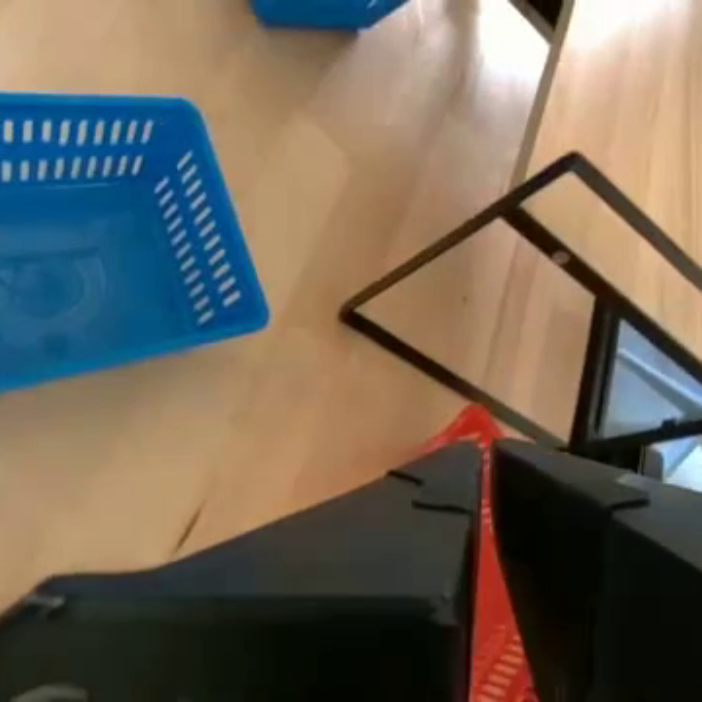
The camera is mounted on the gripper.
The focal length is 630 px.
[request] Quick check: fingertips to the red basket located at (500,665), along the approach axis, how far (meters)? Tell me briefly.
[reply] 0.188 m more.
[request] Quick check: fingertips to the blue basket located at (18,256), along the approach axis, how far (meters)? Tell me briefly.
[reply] 0.176 m more.
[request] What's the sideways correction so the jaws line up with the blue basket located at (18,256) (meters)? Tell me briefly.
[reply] Close to 0.185 m left.
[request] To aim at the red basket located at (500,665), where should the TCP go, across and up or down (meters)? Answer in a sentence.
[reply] I'd say 0.038 m right and 0.239 m down.
